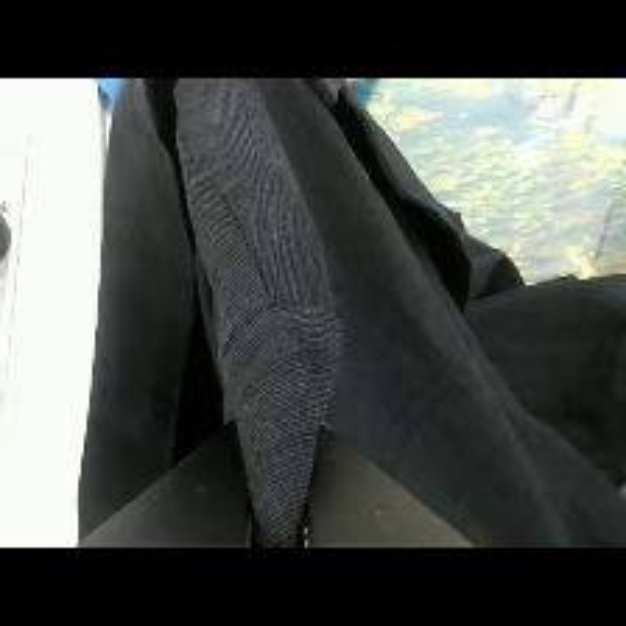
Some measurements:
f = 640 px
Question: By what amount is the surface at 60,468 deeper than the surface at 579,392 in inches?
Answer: 3.5

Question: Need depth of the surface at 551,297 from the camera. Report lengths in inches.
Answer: 16.3

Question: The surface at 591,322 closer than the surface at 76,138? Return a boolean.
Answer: True

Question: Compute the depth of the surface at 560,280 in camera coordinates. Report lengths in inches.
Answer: 16.6

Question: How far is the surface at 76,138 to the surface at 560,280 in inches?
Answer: 21.8

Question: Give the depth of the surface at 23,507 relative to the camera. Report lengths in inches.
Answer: 17.8

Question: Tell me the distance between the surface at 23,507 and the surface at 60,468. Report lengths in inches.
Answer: 1.4

